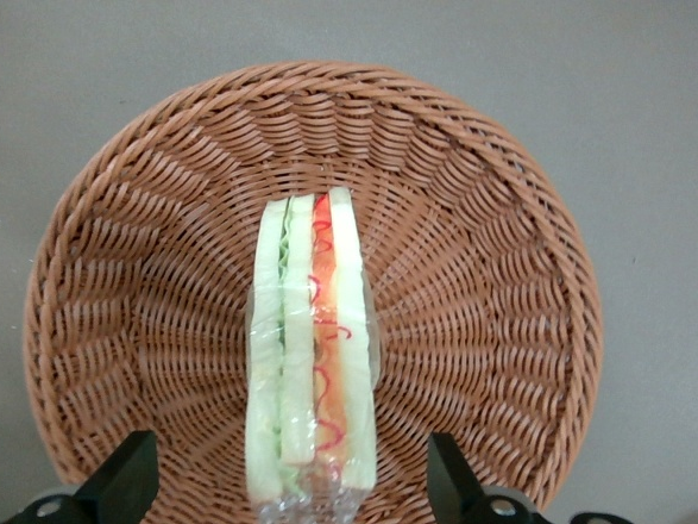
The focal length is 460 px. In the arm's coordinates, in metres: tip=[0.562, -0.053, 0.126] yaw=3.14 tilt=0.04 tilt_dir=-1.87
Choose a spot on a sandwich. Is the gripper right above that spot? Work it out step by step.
Sandwich: at (307, 369)
Where the gripper would land: (296, 436)
Gap right in the picture ≈ 0.004 m
Gap up in the picture ≈ 0.019 m
Picture right, in the arm's axes = (cos(yaw), sin(yaw)) = (cos(3.14), sin(3.14)) = (-1.000, 0.002)
Picture up, in the arm's axes = (-sin(yaw), cos(yaw)) = (-0.002, -1.000)
Move = gap right × picture right + gap up × picture up = 0.004 × (-1.000, 0.002) + 0.019 × (-0.002, -1.000) = (-0.004, -0.019) m
Target = tip + move = (0.562, -0.053) + (-0.004, -0.019) = (0.558, -0.072) m
Length of the move = √((-0.004)² + (-0.019)²) = 0.019 m
Lined up (within 0.02 m)? 0.019 < 0.02, so yes
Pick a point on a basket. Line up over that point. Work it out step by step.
Basket: at (504, 273)
Where the gripper would land: (296, 436)
Gap right in the picture ≈ 0.113 m
Gap up in the picture ≈ 0.049 m
Picture right, in the arm's axes = (cos(yaw), sin(yaw)) = (cos(3.14), sin(3.14)) = (-1.000, 0.002)
Picture up, in the arm's axes = (-sin(yaw), cos(yaw)) = (-0.002, -1.000)
Move = gap right × picture right + gap up × picture up = 0.113 × (-1.000, 0.002) + 0.049 × (-0.002, -1.000) = (-0.113, -0.049) m
Target = tip + move = (0.562, -0.053) + (-0.113, -0.049) = (0.449, -0.102) m
Length of the move = √((-0.113)² + (-0.049)²) = 0.123 m
Already lined up (within 0.02 m)? 0.123 ≥ 0.02, so no
